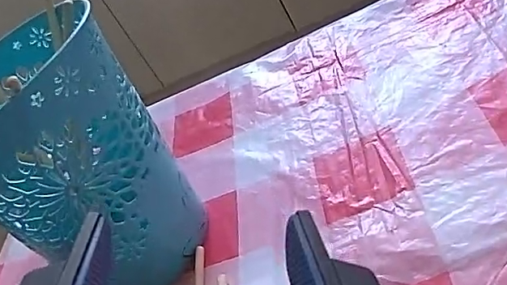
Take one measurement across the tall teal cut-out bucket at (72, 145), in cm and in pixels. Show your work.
Actual size ≈ 10.5 cm
Opposite edges: (17, 239), (135, 88)
Size in pixels = √((135 − 17)² + (239 − 88)²) = 192 px
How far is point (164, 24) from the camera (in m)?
1.186
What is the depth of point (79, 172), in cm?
23.7
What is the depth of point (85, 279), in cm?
9.6
